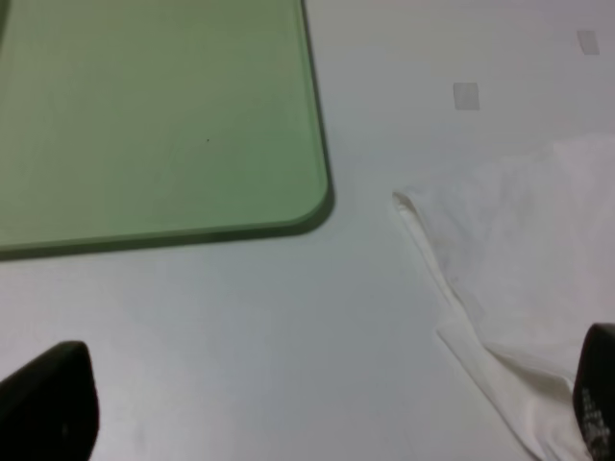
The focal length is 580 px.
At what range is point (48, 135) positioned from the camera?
445mm

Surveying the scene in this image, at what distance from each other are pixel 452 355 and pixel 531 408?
0.809 ft

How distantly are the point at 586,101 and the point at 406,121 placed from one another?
14.3 centimetres

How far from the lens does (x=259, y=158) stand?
0.431 meters

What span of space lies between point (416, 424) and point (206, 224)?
0.623 ft

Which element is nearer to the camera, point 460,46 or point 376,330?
point 376,330

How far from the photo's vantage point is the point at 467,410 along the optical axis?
334mm

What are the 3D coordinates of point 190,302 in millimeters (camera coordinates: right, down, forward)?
(-78, 44, 373)

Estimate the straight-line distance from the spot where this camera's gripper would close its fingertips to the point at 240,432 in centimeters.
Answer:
22.6

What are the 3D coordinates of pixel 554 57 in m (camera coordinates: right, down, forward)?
(0.203, -0.148, 0.493)

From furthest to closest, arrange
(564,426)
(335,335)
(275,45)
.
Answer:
(275,45), (335,335), (564,426)

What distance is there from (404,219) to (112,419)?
1.062 ft

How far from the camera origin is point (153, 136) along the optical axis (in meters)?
0.443

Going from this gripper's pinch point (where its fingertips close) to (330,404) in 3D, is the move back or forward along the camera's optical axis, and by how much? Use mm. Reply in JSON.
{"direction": "forward", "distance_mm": 211}

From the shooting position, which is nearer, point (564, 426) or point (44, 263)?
point (564, 426)

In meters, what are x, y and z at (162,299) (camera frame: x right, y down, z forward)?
(-0.096, 0.042, 0.375)

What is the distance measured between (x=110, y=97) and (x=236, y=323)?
22.5 cm

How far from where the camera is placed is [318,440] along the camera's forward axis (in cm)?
32.5

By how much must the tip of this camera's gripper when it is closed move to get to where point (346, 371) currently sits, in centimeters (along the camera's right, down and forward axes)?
(1.7, 5.1, 22.2)

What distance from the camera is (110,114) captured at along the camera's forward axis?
0.456 meters

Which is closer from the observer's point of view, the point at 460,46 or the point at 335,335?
the point at 335,335

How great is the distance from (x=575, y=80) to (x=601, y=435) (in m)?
0.448

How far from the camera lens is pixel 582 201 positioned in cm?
41.0

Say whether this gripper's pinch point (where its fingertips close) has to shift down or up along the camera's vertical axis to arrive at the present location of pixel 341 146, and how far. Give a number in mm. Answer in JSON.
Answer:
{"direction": "up", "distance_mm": 97}

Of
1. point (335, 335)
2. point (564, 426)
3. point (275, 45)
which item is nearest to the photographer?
point (564, 426)

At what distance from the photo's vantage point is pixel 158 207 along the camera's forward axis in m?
0.410

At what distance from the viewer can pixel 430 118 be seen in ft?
1.499
